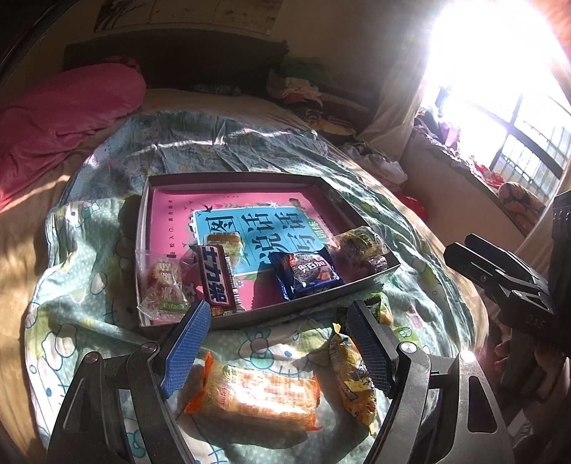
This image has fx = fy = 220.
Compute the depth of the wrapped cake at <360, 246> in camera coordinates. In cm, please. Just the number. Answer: 26.6
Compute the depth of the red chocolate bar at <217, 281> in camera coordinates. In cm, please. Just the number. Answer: 17.9
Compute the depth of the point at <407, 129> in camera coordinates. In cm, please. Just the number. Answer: 143.8
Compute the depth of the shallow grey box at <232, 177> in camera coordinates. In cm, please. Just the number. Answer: 32.8
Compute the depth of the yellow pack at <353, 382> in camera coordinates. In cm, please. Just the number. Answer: 16.0
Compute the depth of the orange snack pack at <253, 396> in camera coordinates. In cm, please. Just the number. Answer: 12.6
